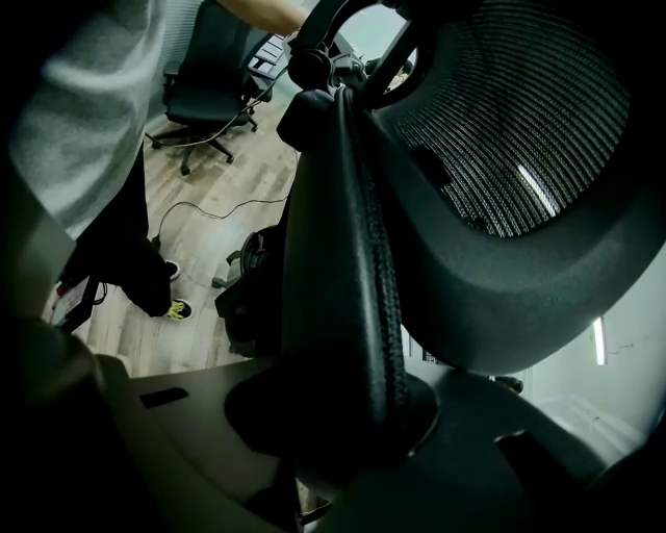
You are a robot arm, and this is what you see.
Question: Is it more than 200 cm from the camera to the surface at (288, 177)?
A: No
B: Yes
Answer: A

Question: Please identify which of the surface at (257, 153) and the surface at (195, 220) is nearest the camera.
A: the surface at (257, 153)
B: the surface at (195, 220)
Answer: B

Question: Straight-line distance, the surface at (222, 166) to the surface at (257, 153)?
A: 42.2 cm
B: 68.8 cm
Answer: A

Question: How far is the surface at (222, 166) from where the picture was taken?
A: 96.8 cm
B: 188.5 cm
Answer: A

